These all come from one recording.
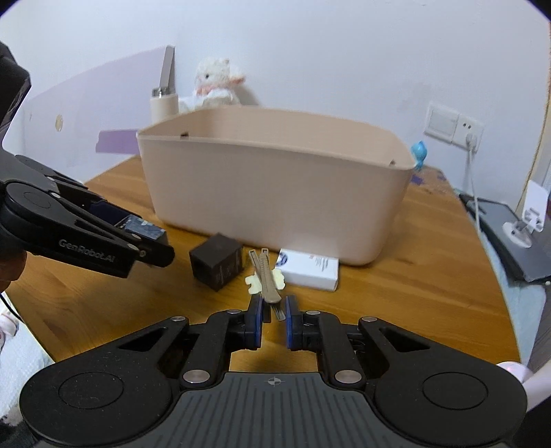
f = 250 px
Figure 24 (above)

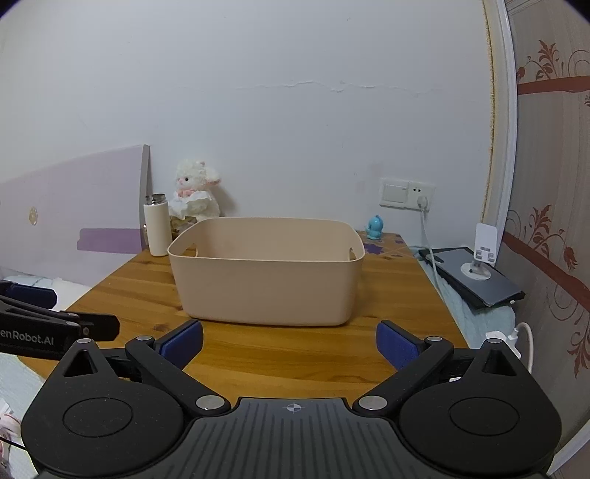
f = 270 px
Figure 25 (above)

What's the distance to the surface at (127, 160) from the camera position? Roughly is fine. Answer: 79 cm
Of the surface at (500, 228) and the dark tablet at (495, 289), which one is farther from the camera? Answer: the surface at (500, 228)
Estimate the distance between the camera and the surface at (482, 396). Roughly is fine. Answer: 5 cm
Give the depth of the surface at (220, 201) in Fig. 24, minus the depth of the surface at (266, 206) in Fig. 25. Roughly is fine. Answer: -62 cm
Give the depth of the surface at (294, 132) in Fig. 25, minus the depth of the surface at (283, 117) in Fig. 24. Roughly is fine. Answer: 40 cm
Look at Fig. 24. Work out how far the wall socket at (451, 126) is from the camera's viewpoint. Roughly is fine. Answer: 51 cm
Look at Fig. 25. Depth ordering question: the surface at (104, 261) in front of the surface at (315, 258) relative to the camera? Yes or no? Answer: no
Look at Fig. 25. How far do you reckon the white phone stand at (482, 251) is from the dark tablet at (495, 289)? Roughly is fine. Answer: 11 cm
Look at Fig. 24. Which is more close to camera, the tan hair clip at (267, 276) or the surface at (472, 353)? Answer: the tan hair clip at (267, 276)
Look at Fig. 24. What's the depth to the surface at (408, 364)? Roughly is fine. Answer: 6 cm
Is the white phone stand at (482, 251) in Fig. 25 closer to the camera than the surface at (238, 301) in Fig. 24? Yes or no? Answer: no
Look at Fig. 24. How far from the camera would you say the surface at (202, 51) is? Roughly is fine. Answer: 60 cm
